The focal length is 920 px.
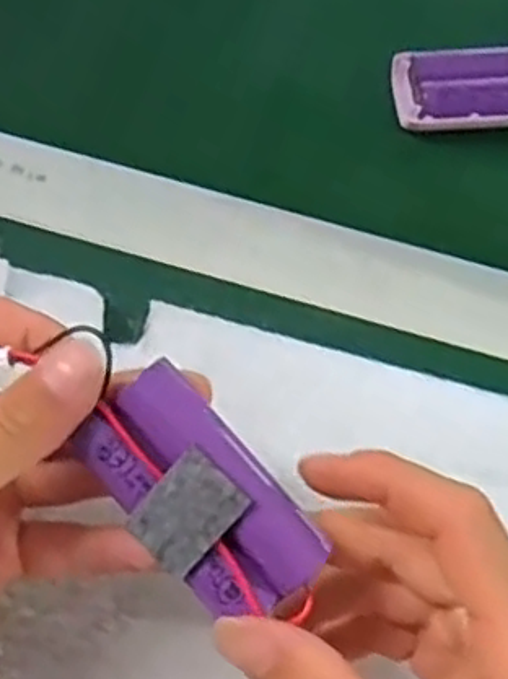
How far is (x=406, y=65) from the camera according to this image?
16.76 inches

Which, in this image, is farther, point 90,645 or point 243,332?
point 243,332

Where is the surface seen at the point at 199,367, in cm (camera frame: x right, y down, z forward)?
(-2.0, 1.0, 33.8)

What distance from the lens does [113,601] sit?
0.29m

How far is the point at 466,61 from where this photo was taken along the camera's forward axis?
1.376ft

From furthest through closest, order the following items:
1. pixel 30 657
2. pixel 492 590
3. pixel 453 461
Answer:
pixel 453 461, pixel 30 657, pixel 492 590

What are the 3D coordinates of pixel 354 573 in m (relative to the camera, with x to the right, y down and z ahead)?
(0.027, 0.063, 0.262)

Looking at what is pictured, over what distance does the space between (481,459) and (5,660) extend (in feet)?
0.56

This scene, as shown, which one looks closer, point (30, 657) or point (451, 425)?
point (30, 657)

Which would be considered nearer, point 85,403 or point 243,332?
point 85,403

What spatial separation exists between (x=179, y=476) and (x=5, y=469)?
0.143 ft

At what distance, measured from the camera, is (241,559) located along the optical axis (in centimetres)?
23.7

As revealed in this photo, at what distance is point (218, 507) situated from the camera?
0.23 metres

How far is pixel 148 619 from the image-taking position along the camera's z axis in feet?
0.96

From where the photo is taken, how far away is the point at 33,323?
0.835 ft

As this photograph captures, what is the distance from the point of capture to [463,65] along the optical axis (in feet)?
1.37

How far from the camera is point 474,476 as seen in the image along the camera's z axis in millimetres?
326

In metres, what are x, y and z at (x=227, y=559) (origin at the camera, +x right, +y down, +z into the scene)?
(-0.007, 0.055, 0.237)

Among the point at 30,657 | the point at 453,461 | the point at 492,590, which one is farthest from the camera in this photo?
the point at 453,461

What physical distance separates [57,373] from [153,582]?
0.302 ft

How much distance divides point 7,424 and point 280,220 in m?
0.19

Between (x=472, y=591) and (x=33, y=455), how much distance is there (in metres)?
0.11

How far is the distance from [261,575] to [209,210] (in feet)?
0.60
